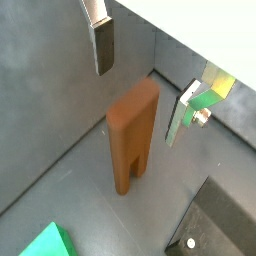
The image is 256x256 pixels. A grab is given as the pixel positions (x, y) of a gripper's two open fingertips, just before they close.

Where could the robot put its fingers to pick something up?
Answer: [[108, 157], [160, 104]]

